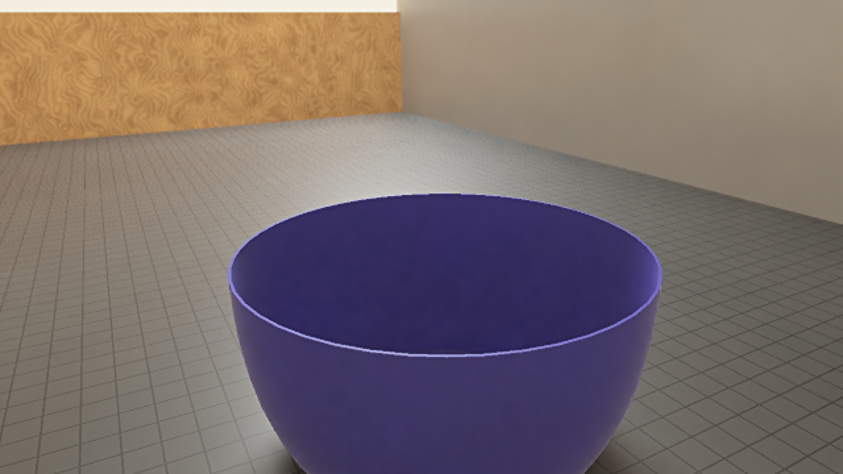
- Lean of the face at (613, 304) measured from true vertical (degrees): 8 degrees
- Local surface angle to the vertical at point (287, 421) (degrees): 10 degrees
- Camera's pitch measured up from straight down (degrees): 70 degrees
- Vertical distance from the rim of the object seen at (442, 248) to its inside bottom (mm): 99 mm
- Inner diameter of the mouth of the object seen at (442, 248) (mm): 194 mm
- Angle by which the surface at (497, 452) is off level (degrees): 82 degrees
